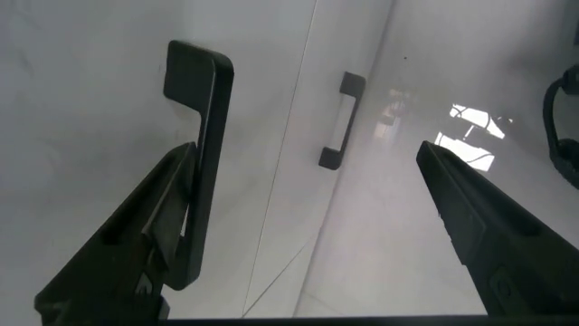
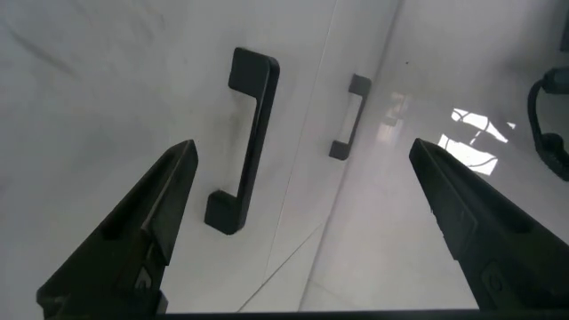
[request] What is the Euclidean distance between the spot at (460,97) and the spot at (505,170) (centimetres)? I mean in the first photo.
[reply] I get 12.6 centimeters.
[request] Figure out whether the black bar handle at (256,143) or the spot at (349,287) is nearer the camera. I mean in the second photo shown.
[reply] The black bar handle at (256,143), I think.
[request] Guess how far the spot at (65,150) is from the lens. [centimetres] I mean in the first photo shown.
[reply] Approximately 8.4 centimeters.
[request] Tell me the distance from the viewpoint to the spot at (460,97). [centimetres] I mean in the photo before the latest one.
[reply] It's 44.1 centimeters away.
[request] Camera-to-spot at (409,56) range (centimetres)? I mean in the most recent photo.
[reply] Depth: 50.3 centimeters.
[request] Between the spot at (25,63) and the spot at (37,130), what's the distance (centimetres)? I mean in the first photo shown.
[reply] roughly 1.7 centimeters
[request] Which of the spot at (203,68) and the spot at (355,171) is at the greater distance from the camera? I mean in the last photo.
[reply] Probably the spot at (355,171).
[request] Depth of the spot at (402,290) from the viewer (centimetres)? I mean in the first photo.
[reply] Roughly 53.8 centimeters from the viewpoint.
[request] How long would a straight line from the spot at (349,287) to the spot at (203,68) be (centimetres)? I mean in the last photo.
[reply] It's about 61.7 centimeters.
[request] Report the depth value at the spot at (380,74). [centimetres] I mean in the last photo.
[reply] It's about 53.2 centimeters away.
